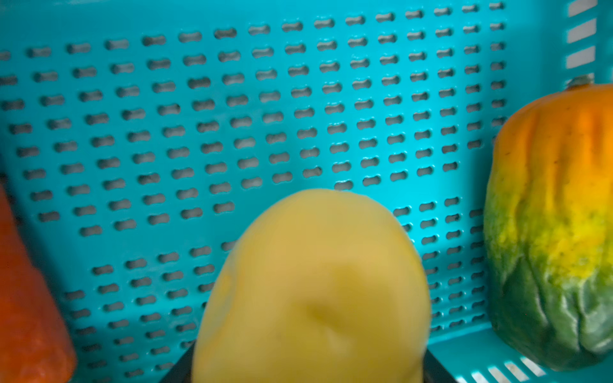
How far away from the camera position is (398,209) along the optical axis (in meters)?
0.118

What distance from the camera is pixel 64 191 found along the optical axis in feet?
0.310

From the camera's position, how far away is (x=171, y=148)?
99mm

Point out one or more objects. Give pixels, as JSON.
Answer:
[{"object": "yellow potato", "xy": [311, 291]}]

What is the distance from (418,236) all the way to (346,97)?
8.0cm

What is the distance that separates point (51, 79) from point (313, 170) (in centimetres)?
11.5

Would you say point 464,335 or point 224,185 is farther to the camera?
point 464,335

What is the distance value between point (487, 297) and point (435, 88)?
0.390 feet

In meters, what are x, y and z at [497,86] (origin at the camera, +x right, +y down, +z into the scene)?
(0.106, -0.059, 0.117)

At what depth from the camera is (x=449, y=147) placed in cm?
11.8

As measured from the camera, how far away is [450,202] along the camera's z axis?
122 mm

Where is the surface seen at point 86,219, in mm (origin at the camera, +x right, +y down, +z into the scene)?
(-97, 7, 97)

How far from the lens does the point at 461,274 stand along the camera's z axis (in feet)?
0.418

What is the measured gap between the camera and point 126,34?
0.091 metres

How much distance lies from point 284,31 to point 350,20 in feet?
0.107

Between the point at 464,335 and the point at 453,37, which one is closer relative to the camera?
the point at 453,37

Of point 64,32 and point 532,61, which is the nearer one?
point 64,32

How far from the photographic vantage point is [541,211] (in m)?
0.087
